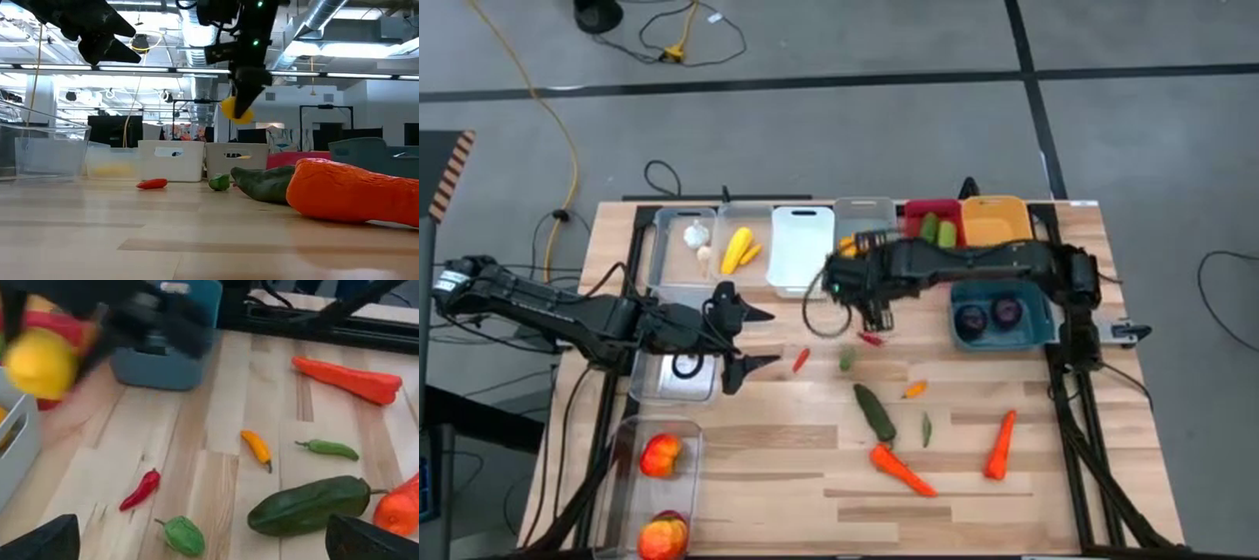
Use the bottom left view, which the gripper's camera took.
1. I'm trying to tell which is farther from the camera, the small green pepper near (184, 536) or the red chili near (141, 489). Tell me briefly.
The red chili lies farther out.
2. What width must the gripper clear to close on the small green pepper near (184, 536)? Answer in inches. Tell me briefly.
Maybe 1.1in.
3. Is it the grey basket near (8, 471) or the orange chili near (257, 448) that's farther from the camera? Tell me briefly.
That's the orange chili.
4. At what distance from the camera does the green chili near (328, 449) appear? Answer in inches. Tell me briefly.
16.6in from the camera.
